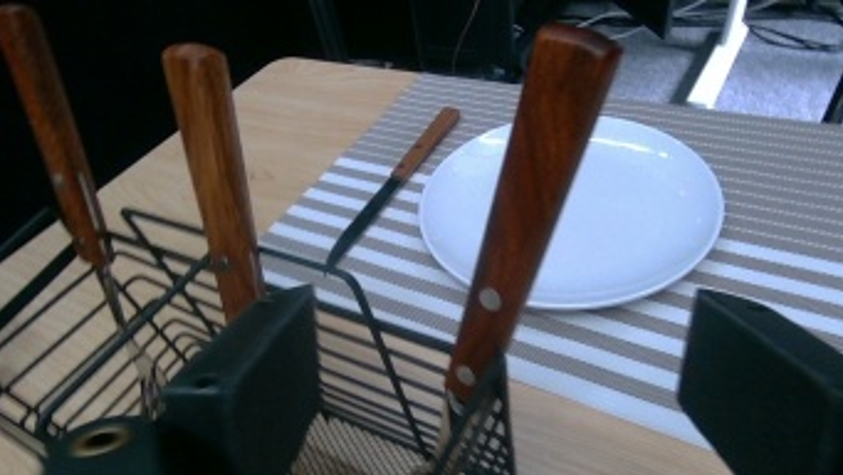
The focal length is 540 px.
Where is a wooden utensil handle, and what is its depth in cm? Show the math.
Pixel: (40, 95)
Edge pixels: (39, 141), (76, 128)
Apparent span = sqrt((76 - 39)**2 + (141 - 128)**2) = 39 px
Actual span ~ 1.4 cm
Depth = focal length * actual span / apparent span = 540 * 1.4 / 39 = 19.4 cm
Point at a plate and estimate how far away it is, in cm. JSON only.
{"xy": [641, 216], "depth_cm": 36.6}
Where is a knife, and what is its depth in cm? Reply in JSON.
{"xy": [446, 119], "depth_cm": 46.7}
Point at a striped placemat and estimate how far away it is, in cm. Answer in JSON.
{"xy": [841, 248], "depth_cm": 32.7}
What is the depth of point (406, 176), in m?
0.428
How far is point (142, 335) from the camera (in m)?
0.366
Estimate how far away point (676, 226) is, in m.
0.352
